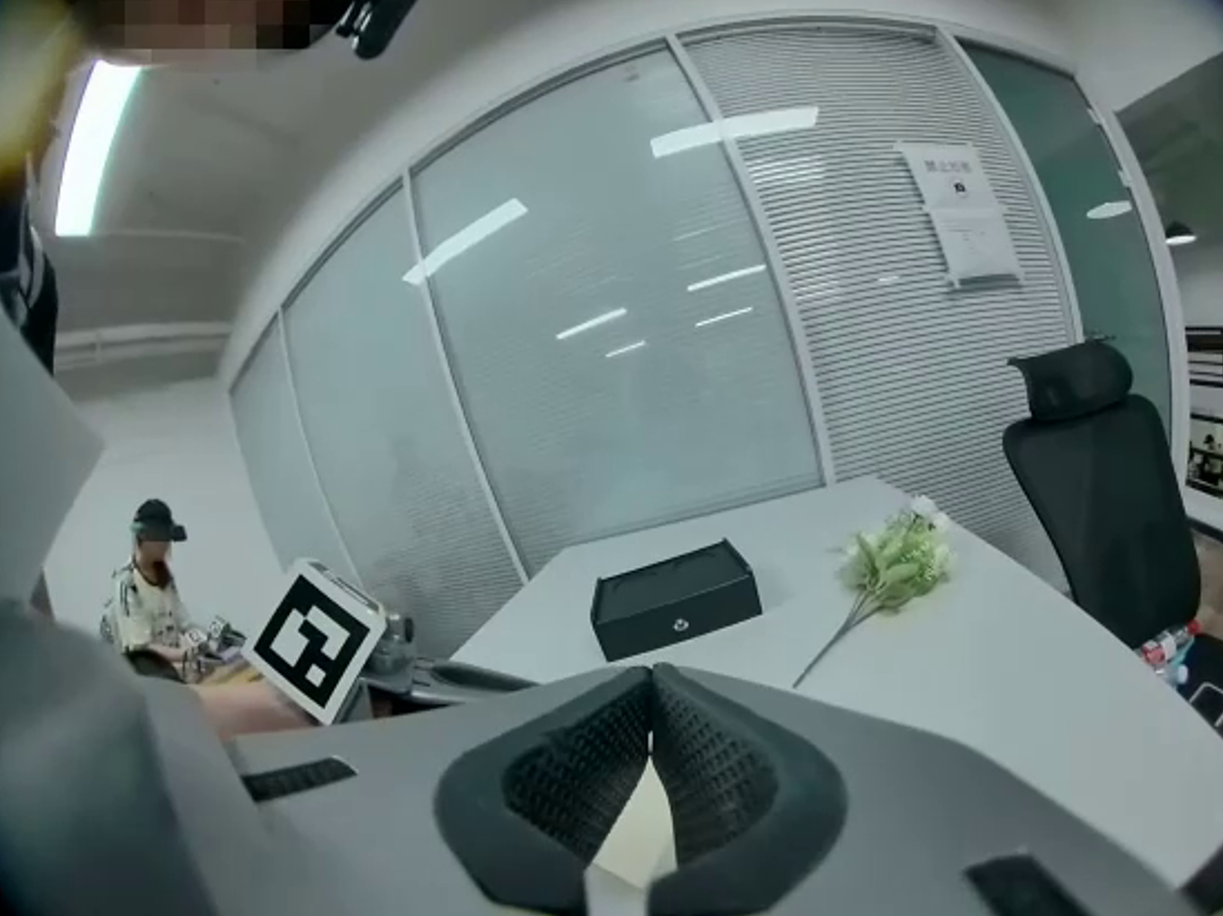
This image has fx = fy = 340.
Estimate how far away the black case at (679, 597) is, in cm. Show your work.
Physical size: about 24.0 cm
Edge pixels: (593, 626), (752, 574)
Size in pixels = sqrt((752 - 593)^2 + (626 - 574)^2) = 167 px
Depth = focal length * physical size / size in pixels = 340 * 24.0 / 167 = 48.9 cm
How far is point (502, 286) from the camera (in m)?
0.965
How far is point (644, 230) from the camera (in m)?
0.862
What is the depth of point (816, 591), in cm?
48.6
